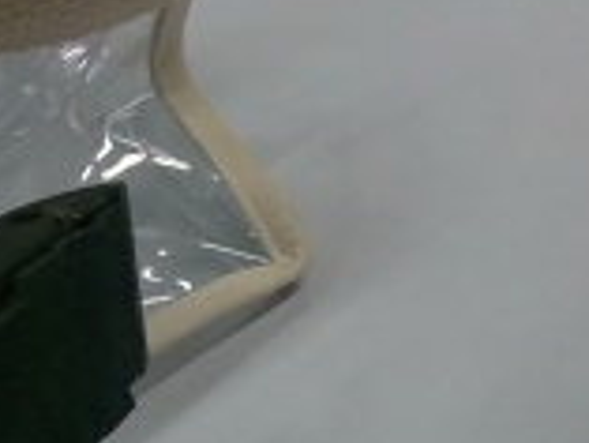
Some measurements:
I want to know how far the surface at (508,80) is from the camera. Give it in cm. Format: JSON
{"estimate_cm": 29.3}

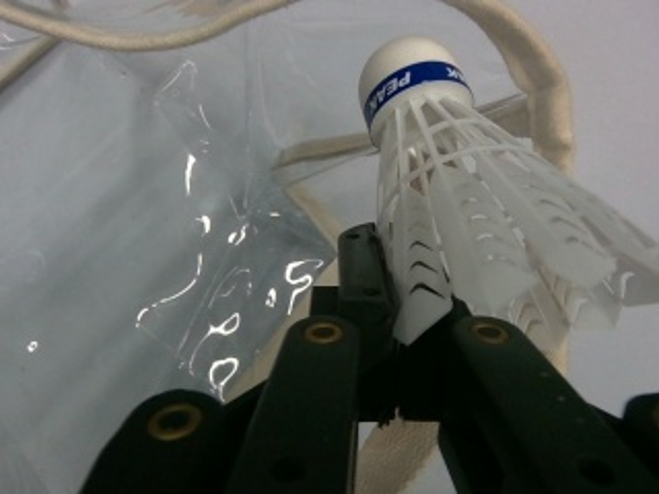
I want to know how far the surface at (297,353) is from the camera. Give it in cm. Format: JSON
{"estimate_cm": 6.8}

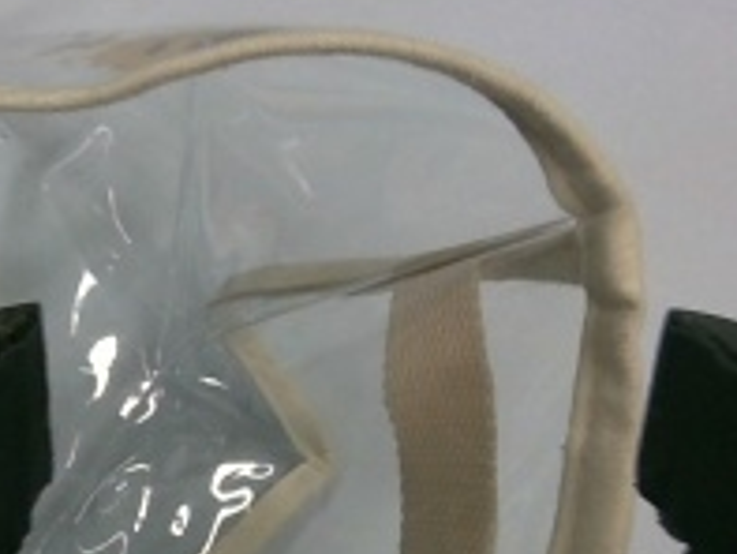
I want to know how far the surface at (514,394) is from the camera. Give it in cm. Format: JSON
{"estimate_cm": 29.3}

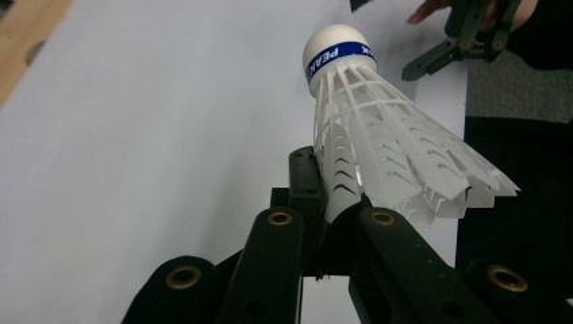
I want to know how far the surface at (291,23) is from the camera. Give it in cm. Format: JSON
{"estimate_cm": 36.4}

